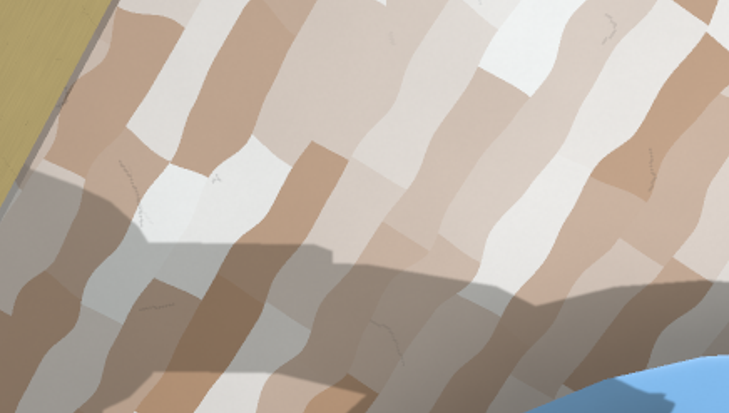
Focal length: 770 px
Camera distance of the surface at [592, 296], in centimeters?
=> 16
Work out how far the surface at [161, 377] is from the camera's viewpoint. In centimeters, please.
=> 16
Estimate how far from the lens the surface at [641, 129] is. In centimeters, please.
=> 15
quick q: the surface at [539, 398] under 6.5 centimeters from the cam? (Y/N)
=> N.
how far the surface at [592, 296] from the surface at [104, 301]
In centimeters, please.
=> 10
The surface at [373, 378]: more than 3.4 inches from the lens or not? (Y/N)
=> Y.
